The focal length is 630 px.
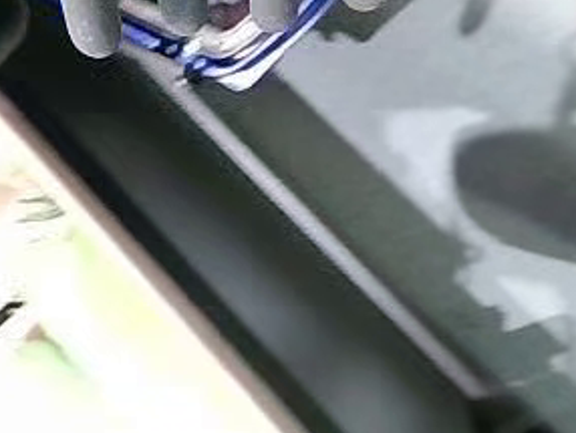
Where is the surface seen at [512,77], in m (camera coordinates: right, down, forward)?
(0.244, -0.154, 0.723)

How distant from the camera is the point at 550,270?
0.786 meters

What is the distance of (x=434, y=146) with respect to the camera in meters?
0.790

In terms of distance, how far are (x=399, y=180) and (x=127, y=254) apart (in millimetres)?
512

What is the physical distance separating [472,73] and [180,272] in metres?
0.473

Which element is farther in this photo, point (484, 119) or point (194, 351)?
point (484, 119)

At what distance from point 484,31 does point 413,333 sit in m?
0.398

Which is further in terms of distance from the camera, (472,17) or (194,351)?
(472,17)

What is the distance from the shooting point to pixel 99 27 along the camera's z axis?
0.159 meters

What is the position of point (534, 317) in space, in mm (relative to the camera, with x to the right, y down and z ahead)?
(293, 118, 813)

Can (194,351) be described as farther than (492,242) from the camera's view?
No

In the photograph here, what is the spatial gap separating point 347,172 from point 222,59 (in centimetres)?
42.3

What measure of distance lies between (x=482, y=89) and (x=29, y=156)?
0.532 metres

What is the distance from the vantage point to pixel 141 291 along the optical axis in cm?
37.1

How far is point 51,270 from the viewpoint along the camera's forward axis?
460mm

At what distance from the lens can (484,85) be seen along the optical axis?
74.0 centimetres

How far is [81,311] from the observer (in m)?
0.450

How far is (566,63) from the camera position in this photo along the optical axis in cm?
69.4

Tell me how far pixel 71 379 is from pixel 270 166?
17.76 inches

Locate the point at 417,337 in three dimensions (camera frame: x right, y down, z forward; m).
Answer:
(0.170, 0.158, 0.884)

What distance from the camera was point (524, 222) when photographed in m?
0.777
